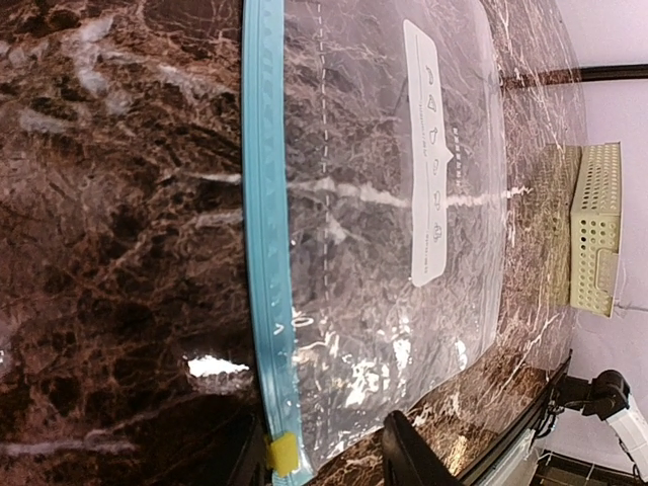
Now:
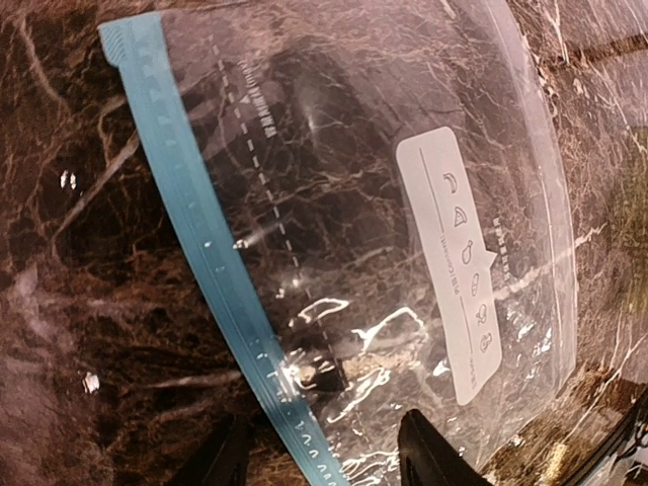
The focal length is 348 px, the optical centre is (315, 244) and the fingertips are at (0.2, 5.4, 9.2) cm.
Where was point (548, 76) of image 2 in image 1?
[498, 56]
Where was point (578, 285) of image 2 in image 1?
[514, 227]
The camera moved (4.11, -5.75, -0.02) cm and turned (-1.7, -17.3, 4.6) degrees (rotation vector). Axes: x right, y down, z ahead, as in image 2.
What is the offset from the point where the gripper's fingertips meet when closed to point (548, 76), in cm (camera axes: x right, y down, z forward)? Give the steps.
Same point in image 1: (498, 56)
Lens distortion: too large to triangulate
Depth by eye ≈ 14.9 cm
Right of the camera ≈ 13.1 cm
Down from the camera ≈ -9.4 cm
Offset = (right, down, depth) - fingertips = (13.1, -9.4, 14.9) - (0.2, 5.4, 9.2) = (12.9, -14.8, 5.7) cm
Between the fingers? no
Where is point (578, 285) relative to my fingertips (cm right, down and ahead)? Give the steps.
Same point in image 1: (514, 227)
Lens distortion: too large to triangulate
Depth by eye ≈ 17.3 cm
Right of the camera ≈ 16.5 cm
Down from the camera ≈ 2.6 cm
Offset = (right, down, depth) - fingertips = (16.5, 2.6, 17.3) - (0.2, 5.4, 9.2) = (16.3, -2.8, 8.1) cm
Between the fingers? no
